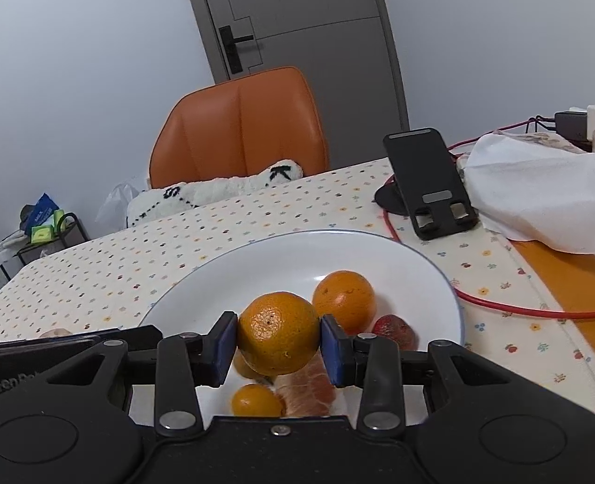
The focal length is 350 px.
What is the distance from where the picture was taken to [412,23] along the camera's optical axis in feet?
3.969

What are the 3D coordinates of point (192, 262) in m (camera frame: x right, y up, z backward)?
(-0.114, -0.023, -0.369)

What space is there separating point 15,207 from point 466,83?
245.6 cm

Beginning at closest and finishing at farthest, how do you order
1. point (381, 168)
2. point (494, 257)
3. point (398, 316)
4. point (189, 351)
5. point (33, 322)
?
point (189, 351) < point (398, 316) < point (494, 257) < point (33, 322) < point (381, 168)

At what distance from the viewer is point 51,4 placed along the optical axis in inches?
44.78

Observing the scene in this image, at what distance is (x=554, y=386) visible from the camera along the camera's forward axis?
0.143m

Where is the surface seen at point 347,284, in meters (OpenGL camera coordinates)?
(0.030, -0.026, -0.210)

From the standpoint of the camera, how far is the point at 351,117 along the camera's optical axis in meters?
1.658

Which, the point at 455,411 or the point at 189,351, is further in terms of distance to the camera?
the point at 189,351

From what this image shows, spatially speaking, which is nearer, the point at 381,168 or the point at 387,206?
the point at 387,206

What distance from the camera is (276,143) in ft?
2.442

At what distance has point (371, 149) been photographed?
5.742ft

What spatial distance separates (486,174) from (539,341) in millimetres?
162

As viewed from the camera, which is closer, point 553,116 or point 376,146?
point 553,116

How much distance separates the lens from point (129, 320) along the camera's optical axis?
297 millimetres

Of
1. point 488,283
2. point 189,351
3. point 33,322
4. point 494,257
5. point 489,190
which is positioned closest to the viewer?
point 189,351

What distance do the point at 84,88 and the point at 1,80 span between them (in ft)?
2.007

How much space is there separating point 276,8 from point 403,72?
68.4 centimetres

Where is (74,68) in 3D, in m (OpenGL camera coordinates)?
(-1.131, 0.888, -1.347)

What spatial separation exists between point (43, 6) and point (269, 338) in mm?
2082

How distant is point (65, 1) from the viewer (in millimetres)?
1153

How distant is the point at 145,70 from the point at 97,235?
0.986 meters

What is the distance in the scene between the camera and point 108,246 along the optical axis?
473mm
